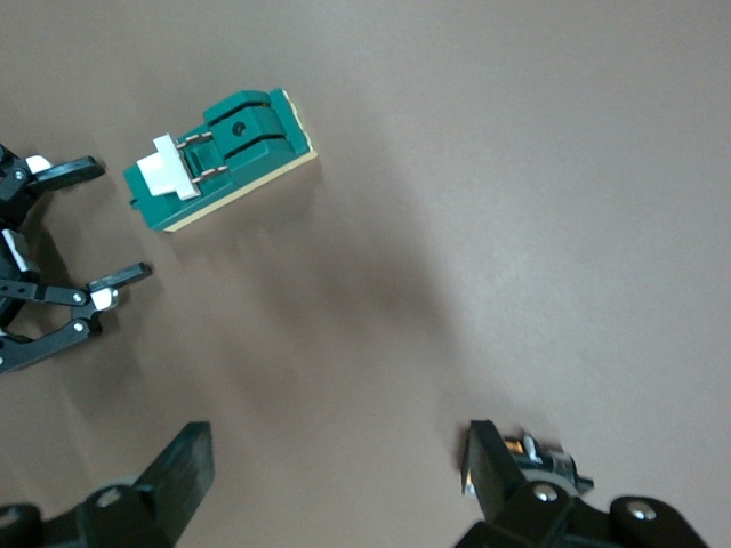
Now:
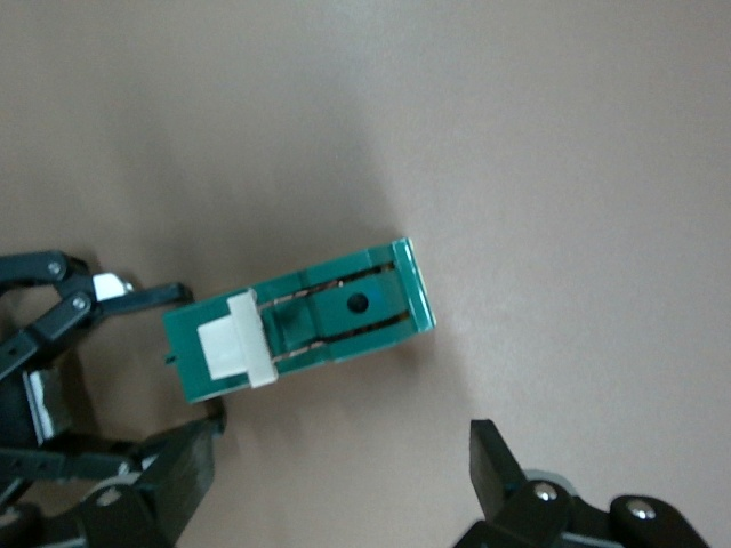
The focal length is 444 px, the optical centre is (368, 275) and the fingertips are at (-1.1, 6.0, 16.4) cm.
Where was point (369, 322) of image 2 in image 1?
[248, 140]
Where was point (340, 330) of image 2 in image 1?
[229, 149]
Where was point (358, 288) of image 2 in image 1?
[237, 118]
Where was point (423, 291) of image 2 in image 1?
[298, 126]
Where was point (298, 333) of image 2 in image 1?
[212, 165]
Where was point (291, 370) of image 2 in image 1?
[212, 192]
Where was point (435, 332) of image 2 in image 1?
[321, 163]
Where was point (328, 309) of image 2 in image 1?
[220, 137]
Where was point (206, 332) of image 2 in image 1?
[143, 165]
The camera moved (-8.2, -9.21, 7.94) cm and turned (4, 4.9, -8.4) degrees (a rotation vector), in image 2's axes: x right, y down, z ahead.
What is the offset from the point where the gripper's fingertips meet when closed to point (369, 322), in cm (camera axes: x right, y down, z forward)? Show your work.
In image 1: (248, 140)
Lens distortion: small
Without the rotation = (248, 140) rotated by (-4, -4.9, 8.4) degrees = (228, 151)
Shift in y = 151 - 322 = -171 px
Pixels from centre = 151 - 275 = -124 px
Depth = (focal length * move down - pixels from centre * move ahead) / shift = (444 * (-9.21) - (-124) * 7.94) / (-171) = (-4089.24 - (-984.56)) / (-171) = -3104.68 / (-171) = 18.2 cm
Right of the camera = (x - centre x) * depth / focal length = (369 - 368) * 18.2 / 444 = 0.0 cm
Down from the camera = (y - centre y) * depth / focal length = (322 - 275) * 18.2 / 444 = 1.9 cm
From the fingertips = (right, down, depth) - fingertips = (0.0, 1.9, 18.2) - (-1.1, 6.0, 16.4) = (1.1, -4.1, 1.8) cm
Would the fingertips close on that exact spot? no
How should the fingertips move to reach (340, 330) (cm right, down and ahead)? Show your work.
In image 1: (229, 149)
Lens distortion: small
Without the rotation = (229, 149) rotated by (-4, -4.9, 8.4) degrees = (207, 157)
Shift in y = 157 - 330 = -173 px
Pixels from centre = 157 - 275 = -118 px
Depth = (focal length * move down - pixels from centre * move ahead) / shift = (444 * (-9.21) - (-118) * 7.94) / (-173) = (-4089.24 - (-936.92)) / (-173) = -3152.32 / (-173) = 18.2 cm
Right of the camera = (x - centre x) * depth / focal length = (340 - 368) * 18.2 / 444 = -1.1 cm
Down from the camera = (y - centre y) * depth / focal length = (330 - 275) * 18.2 / 444 = 2.3 cm
From the fingertips = (right, down, depth) - fingertips = (-1.1, 2.3, 18.2) - (-1.1, 6.0, 16.4) = (0.0, -3.7, 1.8) cm
Would the fingertips close on that exact spot? no
